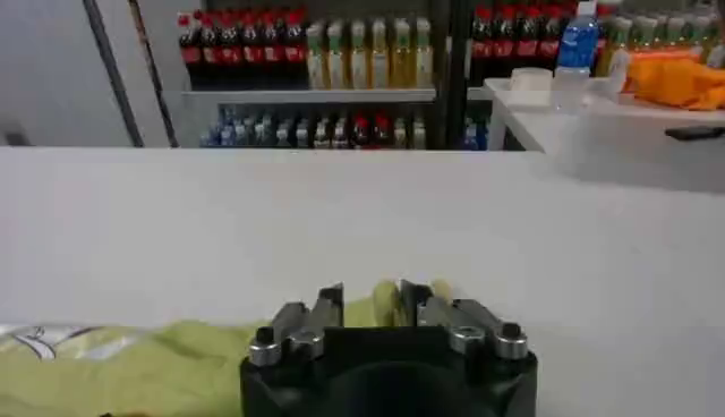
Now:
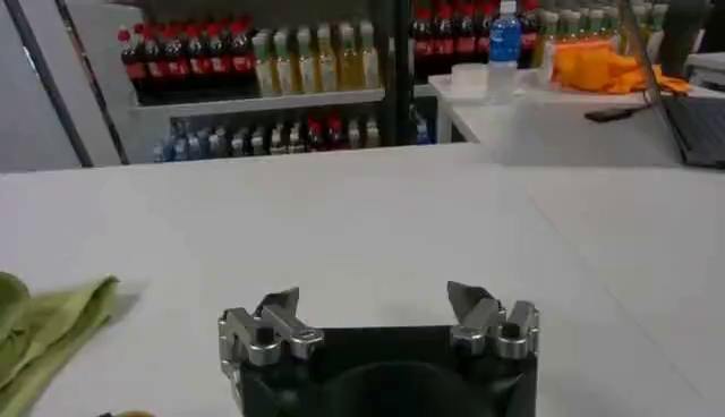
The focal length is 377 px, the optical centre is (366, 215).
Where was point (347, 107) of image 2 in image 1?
[396, 105]
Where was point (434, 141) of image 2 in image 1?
[483, 147]
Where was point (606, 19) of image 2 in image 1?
[687, 29]
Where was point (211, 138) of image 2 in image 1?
[257, 127]
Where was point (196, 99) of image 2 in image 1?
[246, 87]
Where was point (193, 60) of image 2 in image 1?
[246, 48]
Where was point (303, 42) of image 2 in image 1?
[356, 36]
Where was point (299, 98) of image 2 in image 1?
[348, 92]
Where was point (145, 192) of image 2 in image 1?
[193, 177]
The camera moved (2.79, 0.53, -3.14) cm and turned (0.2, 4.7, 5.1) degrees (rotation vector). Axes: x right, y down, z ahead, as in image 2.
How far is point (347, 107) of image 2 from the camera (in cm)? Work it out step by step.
Same point in image 1: (396, 105)
Lens distortion: small
With the camera's turn undone = (396, 105) rotated by (-0.2, -4.7, -5.1) degrees = (355, 106)
Disparity in x = 355 − 347 = 8 px, too small to triangulate
Estimated depth ≈ 149.7 cm
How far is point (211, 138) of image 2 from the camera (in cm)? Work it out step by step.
Same point in image 1: (257, 127)
Lens distortion: small
With the camera's turn undone = (257, 127) rotated by (-0.2, -4.7, -5.1) degrees = (215, 138)
Disparity in x = 215 − 211 = 4 px, too small to triangulate
Estimated depth ≈ 138.2 cm
